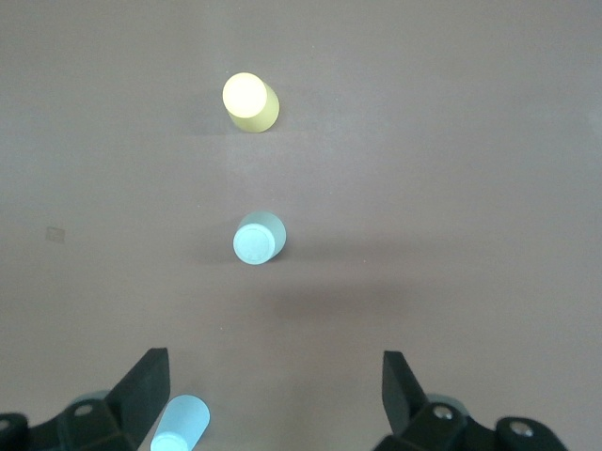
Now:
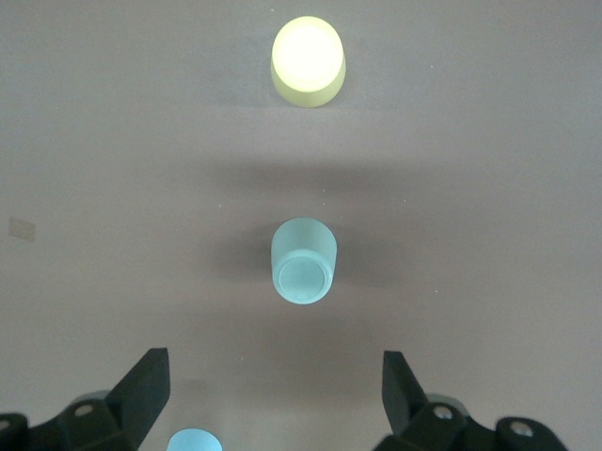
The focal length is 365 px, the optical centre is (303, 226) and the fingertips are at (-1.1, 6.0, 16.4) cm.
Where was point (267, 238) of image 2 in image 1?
[234, 227]
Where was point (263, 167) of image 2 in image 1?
[228, 176]
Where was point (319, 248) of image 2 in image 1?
[266, 224]
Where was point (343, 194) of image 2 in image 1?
[286, 191]
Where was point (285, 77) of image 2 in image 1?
[232, 110]
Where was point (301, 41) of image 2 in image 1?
[240, 87]
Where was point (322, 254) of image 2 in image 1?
[267, 227]
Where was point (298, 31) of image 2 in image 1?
[238, 81]
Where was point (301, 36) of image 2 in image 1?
[240, 84]
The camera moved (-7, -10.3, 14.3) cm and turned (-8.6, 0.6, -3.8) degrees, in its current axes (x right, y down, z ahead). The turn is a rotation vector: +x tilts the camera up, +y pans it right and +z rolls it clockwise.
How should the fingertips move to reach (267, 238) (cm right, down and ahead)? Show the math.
In image 1: (234, 227)
Lens distortion: small
Without the rotation = (234, 227) rotated by (8.6, -0.6, 3.8) degrees = (231, 167)
Parallax in y = 167 − 238 = -71 px
Pixels from centre = 167 − 226 = -59 px
Depth = (focal length × move down − pixels from centre × move ahead) / parallax = (365 × (-10.3) − (-59) × 14.3) / (-71) = (-3759.5 − (-843.7)) / (-71) = -2915.8 / (-71) = 41.1 cm
Right of the camera = (x − centre x) × depth / focal length = (267 − 303) × 41.1 / 365 = -4.1 cm
Down from the camera = (y − centre y) × depth / focal length = (238 − 226) × 41.1 / 365 = 1.4 cm
From the fingertips = (right, down, depth) − fingertips = (-4.1, 1.4, 41.1) − (-1.1, 6.0, 16.4) = (-3.0, -4.6, 24.7) cm
Between the fingers? no
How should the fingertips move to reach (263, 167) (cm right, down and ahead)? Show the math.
In image 1: (228, 176)
Lens distortion: small
Without the rotation = (228, 176) rotated by (8.6, -0.6, 3.8) degrees = (227, 113)
Parallax in y = 113 − 167 = -54 px
Pixels from centre = 113 − 226 = -113 px
Depth = (focal length × move down − pixels from centre × move ahead) / parallax = (365 × (-10.3) − (-113) × 14.3) / (-54) = (-3759.5 − (-1615.9)) / (-54) = -2143.6 / (-54) = 39.7 cm
Right of the camera = (x − centre x) × depth / focal length = (263 − 303) × 39.7 / 365 = -4.4 cm
Down from the camera = (y − centre y) × depth / focal length = (167 − 226) × 39.7 / 365 = -6.4 cm
From the fingertips = (right, down, depth) − fingertips = (-4.4, -6.4, 39.7) − (-1.1, 6.0, 16.4) = (-3.3, -12.4, 23.3) cm
Between the fingers? no
